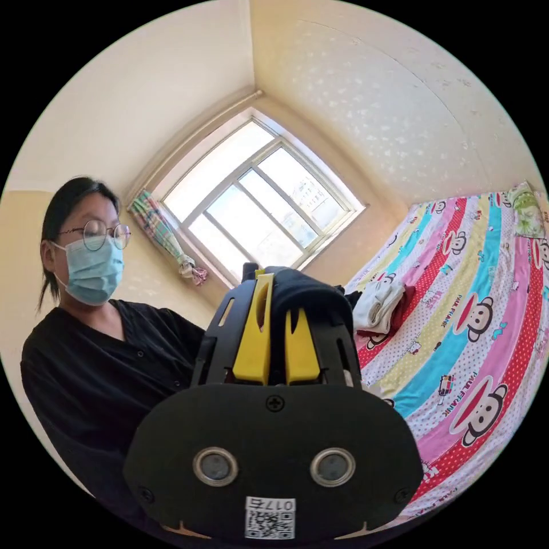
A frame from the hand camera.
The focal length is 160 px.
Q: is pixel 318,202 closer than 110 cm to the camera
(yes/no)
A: no
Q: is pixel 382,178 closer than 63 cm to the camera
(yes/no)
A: no
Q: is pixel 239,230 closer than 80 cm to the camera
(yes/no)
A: no
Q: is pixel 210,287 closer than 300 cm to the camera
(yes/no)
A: yes
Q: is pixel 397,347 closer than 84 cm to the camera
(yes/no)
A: yes
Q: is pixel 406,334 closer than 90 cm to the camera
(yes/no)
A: yes
